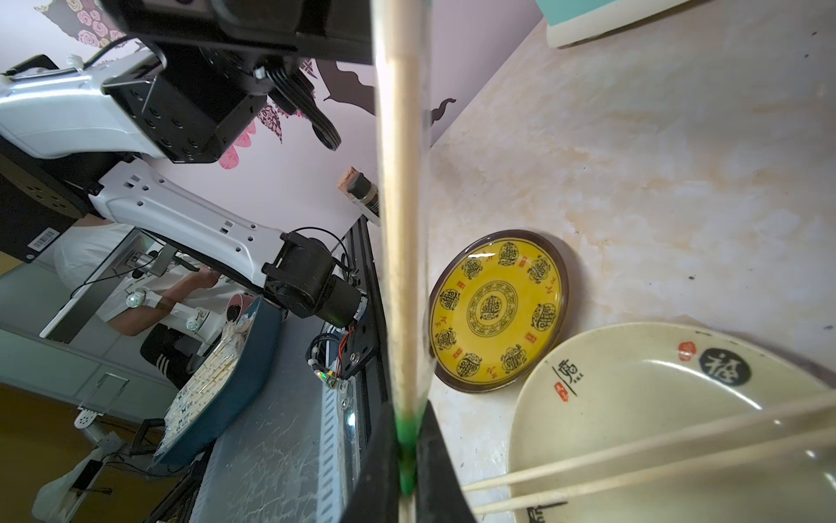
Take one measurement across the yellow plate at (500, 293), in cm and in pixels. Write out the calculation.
True span: about 14.6 cm
Opposite edges: (493, 390), (503, 231)
Span in pixels = sqrt((503 - 493)^2 + (390 - 231)^2) = 159 px
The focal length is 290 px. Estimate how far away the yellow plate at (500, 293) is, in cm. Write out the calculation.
Distance from the camera = focal length * true span / span in pixels = 290 * 14.6 / 159 = 26.6 cm
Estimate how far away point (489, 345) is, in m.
0.259
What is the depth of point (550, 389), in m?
0.197
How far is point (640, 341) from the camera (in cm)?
17.3
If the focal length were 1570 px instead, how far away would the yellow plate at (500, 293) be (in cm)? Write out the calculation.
Distance from the camera = focal length * true span / span in pixels = 1570 * 14.6 / 159 = 144.2 cm
